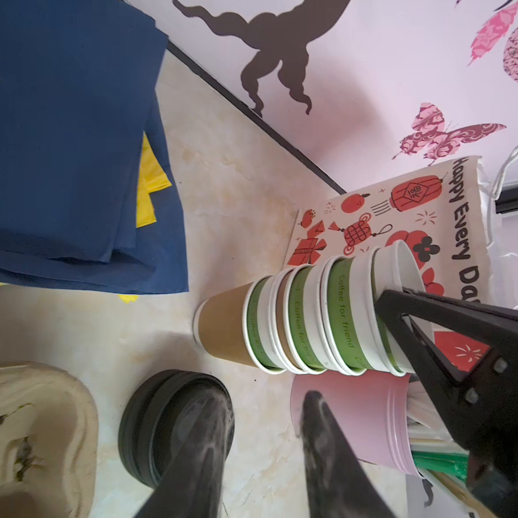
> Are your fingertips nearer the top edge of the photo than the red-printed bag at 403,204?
Nope.
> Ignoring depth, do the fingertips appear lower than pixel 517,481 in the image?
Nope.
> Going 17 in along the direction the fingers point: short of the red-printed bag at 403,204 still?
Nope.
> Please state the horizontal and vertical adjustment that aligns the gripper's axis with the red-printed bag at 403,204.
Go 7.2 in right and 1.3 in down.
